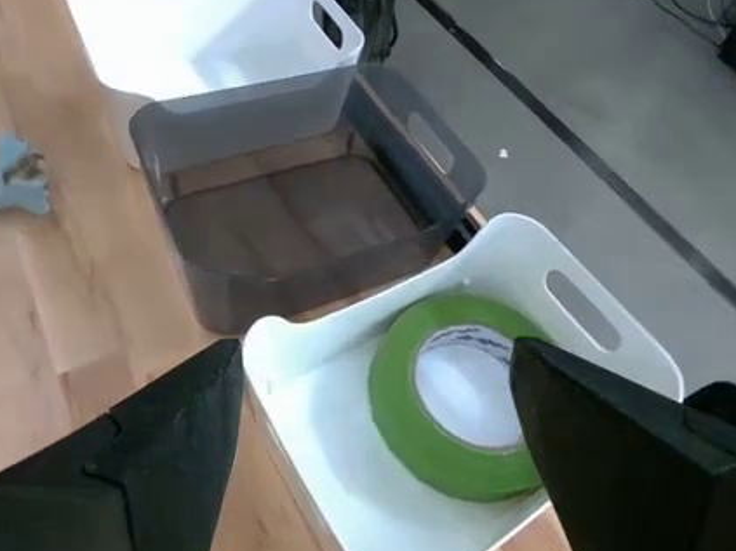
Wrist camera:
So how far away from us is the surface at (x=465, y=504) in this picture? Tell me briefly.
Looks like 31.3 cm.
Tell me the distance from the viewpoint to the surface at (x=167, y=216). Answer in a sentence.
Its depth is about 39.5 cm.
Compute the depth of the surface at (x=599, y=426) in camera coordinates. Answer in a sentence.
Its depth is about 8.0 cm.
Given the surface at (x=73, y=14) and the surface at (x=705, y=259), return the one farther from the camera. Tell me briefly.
The surface at (x=705, y=259), I'd say.
